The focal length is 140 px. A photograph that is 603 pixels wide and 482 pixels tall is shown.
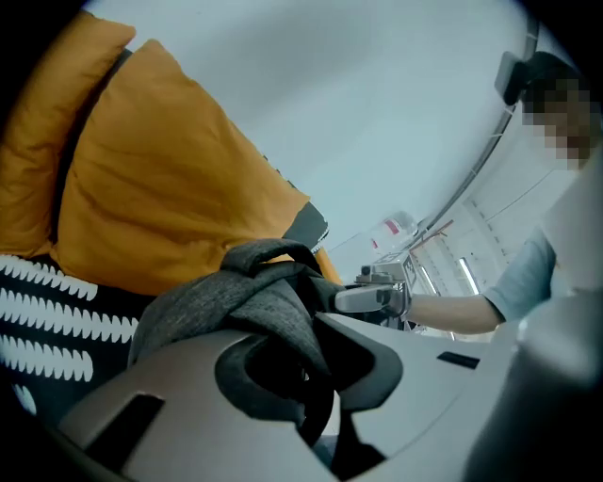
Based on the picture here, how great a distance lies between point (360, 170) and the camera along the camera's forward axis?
624mm

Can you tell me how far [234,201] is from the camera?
23.0cm

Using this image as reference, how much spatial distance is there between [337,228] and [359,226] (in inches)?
10.76

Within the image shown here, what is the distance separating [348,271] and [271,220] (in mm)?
1146

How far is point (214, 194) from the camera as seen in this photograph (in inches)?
7.88

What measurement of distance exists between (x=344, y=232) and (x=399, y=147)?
0.75 m

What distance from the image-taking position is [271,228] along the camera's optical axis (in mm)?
334

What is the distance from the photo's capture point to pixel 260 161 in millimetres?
243

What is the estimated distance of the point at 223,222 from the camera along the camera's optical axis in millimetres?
236

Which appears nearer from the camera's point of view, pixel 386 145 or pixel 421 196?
pixel 386 145

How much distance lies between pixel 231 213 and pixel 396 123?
69.7cm

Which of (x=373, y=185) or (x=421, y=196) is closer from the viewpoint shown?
(x=373, y=185)

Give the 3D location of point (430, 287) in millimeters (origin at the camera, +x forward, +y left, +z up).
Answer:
(4552, -5144, -1842)

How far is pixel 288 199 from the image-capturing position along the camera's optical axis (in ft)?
1.15

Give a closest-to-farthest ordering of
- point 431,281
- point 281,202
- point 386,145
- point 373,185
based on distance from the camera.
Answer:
point 281,202 → point 386,145 → point 373,185 → point 431,281

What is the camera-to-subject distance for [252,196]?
25.2 cm

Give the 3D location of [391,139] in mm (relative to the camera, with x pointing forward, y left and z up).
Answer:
(495, -391, 460)
